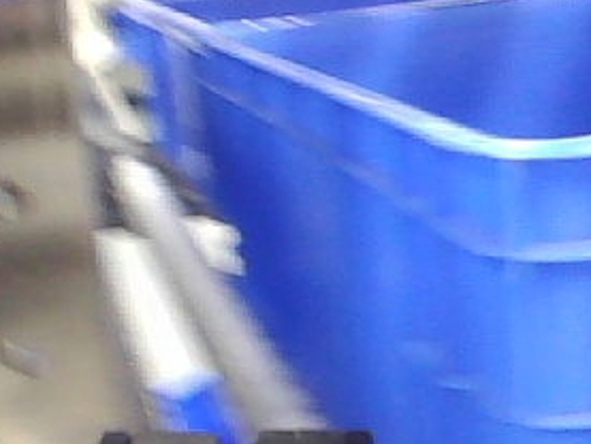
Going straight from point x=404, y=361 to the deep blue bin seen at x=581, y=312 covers 0.089 meters.
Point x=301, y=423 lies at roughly 0.473 meters from the camera.
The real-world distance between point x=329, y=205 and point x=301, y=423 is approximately 0.109 meters.
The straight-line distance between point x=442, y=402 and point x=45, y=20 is 0.176 meters.
